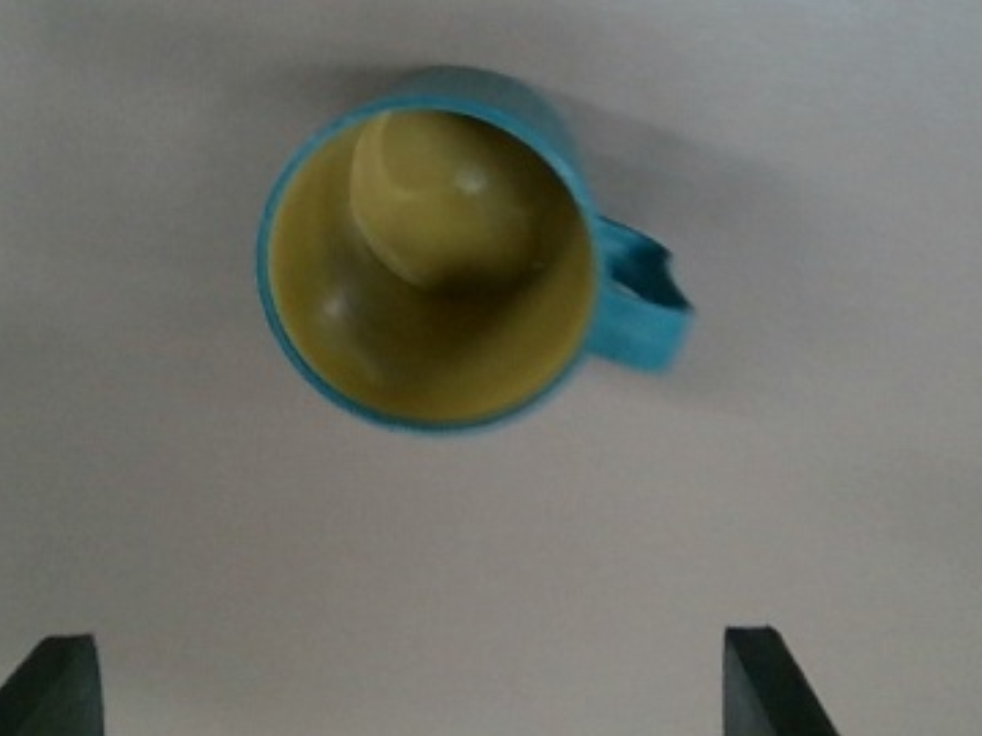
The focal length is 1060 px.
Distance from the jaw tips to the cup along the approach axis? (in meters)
Roughly 0.174 meters
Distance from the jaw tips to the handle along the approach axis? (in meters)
Roughly 0.125 meters
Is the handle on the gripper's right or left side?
Right
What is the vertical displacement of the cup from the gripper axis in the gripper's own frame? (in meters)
0.039 meters up
